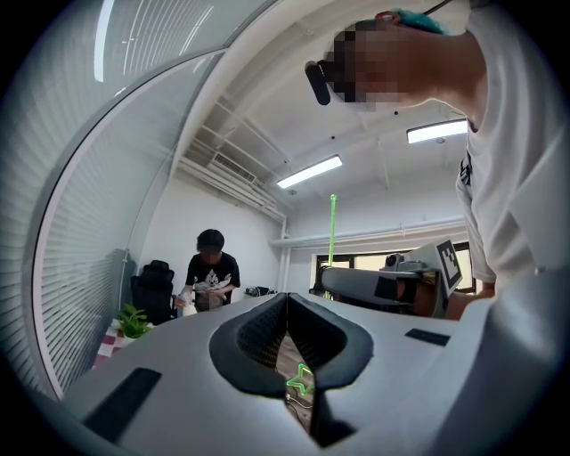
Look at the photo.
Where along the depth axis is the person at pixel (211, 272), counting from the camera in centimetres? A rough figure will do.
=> 100 centimeters
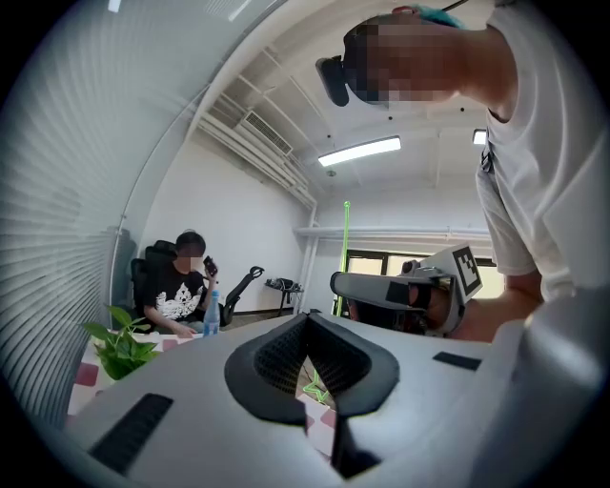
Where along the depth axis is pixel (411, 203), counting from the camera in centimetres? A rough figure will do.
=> 252 centimeters
